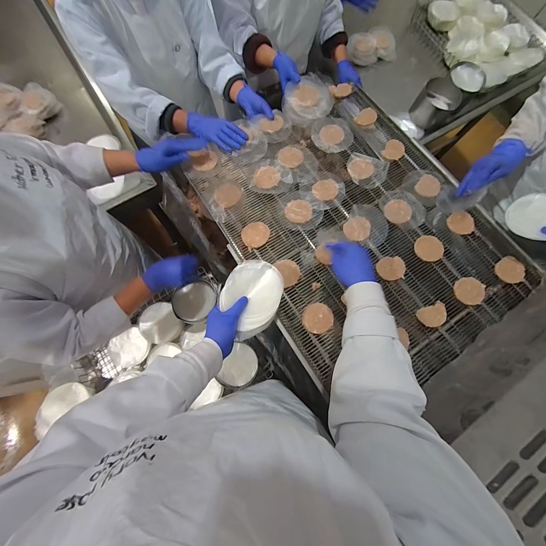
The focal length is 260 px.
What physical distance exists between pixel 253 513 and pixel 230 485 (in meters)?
0.025

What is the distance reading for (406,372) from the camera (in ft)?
1.264

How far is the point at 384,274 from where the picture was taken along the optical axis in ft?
2.057

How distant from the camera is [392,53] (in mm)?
1104

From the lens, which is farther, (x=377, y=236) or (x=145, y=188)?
(x=145, y=188)

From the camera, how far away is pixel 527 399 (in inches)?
13.90

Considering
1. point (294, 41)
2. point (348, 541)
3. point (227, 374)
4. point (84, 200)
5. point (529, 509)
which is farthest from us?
point (294, 41)

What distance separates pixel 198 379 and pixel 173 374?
0.153ft

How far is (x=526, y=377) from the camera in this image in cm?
37.9

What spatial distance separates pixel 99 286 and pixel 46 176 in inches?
10.64

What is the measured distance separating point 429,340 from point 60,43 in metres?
1.666

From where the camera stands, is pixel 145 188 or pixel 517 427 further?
pixel 145 188

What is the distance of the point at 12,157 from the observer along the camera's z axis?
0.506 meters

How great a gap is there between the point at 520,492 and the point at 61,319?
0.804 m

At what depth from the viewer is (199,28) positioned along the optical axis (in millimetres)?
794

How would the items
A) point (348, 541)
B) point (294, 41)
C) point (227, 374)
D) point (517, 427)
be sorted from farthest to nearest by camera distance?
point (294, 41), point (227, 374), point (517, 427), point (348, 541)

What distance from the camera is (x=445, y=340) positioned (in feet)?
1.939

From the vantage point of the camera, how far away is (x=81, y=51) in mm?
670

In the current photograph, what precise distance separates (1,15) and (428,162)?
172.7 centimetres

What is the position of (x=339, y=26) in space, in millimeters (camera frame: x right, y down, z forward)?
(265, -983, 1020)

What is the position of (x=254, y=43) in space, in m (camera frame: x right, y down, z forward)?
(-0.059, -0.728, 0.810)

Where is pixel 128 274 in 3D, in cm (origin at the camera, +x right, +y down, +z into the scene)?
(-42.4, 0.5, 75.0)

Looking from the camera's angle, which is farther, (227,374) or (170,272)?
(227,374)
